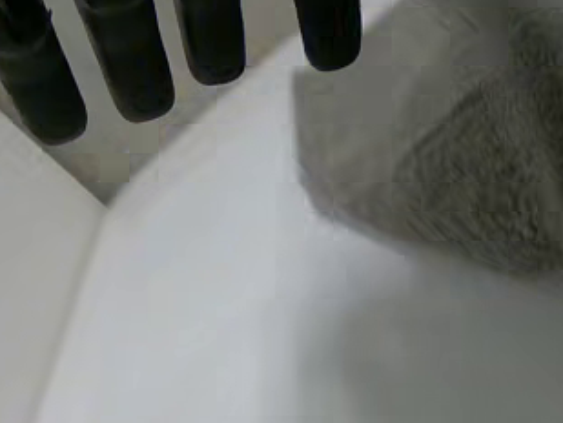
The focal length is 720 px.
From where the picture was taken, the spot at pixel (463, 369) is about 7.4 inches away.
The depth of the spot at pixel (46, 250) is 22.0 inches.
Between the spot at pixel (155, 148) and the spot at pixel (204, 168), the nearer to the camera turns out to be the spot at pixel (204, 168).
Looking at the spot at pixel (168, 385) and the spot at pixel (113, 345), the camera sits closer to the spot at pixel (168, 385).
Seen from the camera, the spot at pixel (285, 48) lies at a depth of 25.4 inches.
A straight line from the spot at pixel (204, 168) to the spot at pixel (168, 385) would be 9.6 inches long.
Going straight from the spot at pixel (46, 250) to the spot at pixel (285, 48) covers 10.5 inches.
